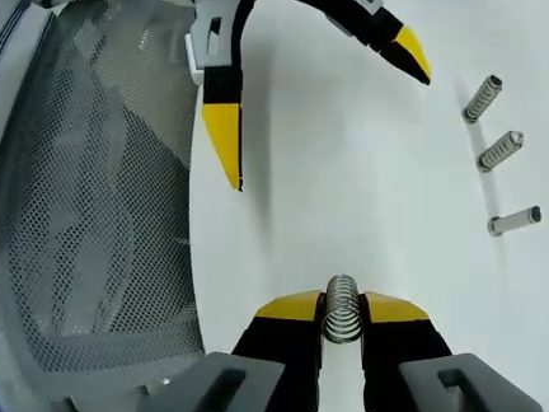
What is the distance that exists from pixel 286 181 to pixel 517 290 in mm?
221

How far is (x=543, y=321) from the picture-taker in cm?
13.2

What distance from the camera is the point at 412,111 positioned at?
0.20 meters

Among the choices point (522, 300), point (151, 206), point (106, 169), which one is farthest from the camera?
point (151, 206)

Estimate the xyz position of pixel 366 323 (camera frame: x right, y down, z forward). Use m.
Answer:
(0.030, 0.042, 0.083)

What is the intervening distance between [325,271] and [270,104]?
0.15 meters

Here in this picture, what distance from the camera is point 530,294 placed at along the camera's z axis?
0.14 m

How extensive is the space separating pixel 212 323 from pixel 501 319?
0.789ft

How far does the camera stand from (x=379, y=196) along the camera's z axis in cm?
19.7

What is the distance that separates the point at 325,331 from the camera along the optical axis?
0.10m

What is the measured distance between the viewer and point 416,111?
0.20 meters

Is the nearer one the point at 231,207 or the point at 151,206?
the point at 231,207

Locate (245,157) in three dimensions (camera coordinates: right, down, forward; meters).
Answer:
(-0.026, -0.042, 0.232)

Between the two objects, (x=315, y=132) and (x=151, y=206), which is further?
(x=151, y=206)

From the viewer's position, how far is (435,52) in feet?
0.68

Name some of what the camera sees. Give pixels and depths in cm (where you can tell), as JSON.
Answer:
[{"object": "spring", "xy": [342, 307], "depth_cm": 10.7}, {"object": "mesh chair", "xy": [87, 186]}]

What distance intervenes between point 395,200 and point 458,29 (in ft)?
0.75

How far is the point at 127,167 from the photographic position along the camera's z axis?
0.23m
